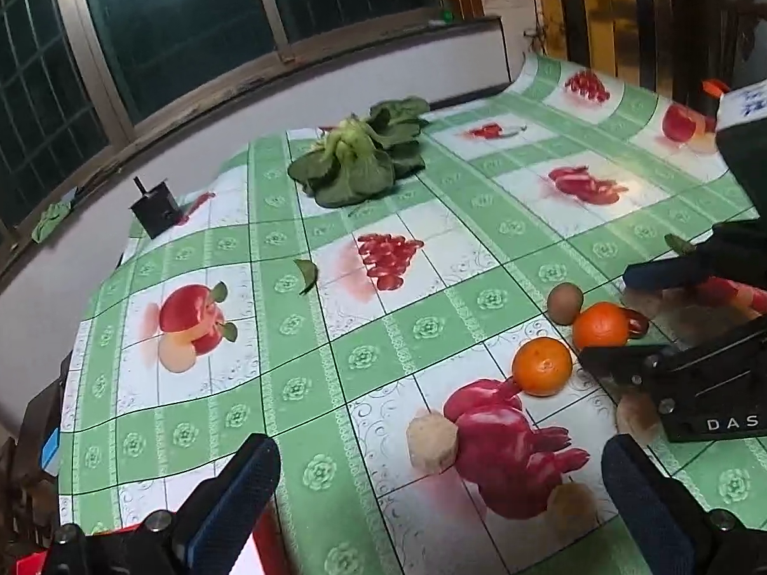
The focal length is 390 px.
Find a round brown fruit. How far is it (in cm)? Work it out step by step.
Location: (567, 297)
Edges: (557, 324), (571, 283)
Span in pixels = sqrt((571 - 557)^2 + (324 - 283)^2) = 43 px
Physical span ≈ 2.6 cm
Depth = focal length * physical span / span in pixels = 390 * 2.6 / 43 = 23.6 cm
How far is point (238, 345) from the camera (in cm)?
28.4
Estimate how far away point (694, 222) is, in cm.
28.6
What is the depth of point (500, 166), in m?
0.404
